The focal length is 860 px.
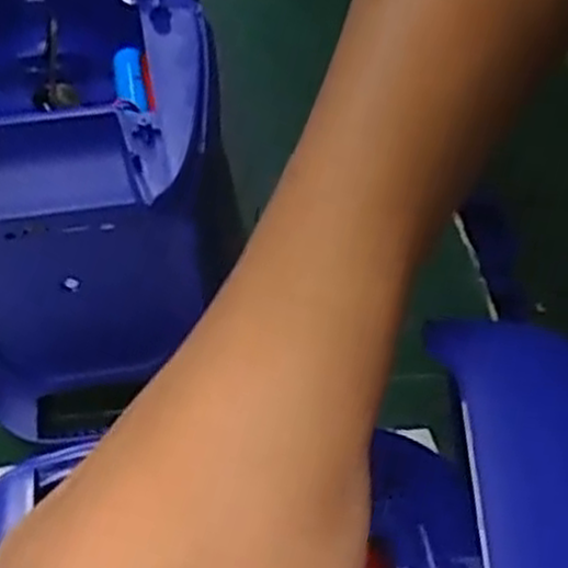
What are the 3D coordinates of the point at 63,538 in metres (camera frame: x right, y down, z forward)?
(-0.050, 0.057, 0.189)

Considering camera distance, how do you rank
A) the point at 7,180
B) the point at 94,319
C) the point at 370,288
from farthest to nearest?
the point at 94,319 > the point at 7,180 > the point at 370,288

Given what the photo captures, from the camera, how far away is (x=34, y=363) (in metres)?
0.480

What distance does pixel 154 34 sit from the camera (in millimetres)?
430

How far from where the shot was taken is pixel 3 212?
39.4 cm

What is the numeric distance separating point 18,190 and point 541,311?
1.230 meters

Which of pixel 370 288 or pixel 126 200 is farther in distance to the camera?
pixel 126 200

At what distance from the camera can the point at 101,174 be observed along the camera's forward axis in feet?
1.295

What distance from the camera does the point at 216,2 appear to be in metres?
0.806

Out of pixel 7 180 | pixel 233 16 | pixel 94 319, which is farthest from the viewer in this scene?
pixel 233 16

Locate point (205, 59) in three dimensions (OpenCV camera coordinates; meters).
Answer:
(-0.039, -0.110, 0.431)

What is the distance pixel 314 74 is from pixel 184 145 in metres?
0.485

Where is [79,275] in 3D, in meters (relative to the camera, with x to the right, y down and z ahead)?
(-0.104, -0.004, 0.437)

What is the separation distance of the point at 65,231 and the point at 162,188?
0.065 meters

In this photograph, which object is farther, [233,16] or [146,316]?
[233,16]

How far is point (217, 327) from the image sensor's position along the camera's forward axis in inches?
8.19

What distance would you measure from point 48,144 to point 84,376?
15.9 centimetres

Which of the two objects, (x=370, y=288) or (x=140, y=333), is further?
(x=140, y=333)

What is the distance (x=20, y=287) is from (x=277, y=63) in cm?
47.5

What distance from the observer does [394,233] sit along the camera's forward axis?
203mm

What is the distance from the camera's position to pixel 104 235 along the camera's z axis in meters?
0.413

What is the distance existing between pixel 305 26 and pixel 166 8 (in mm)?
416

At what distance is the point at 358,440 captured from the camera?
0.193 meters
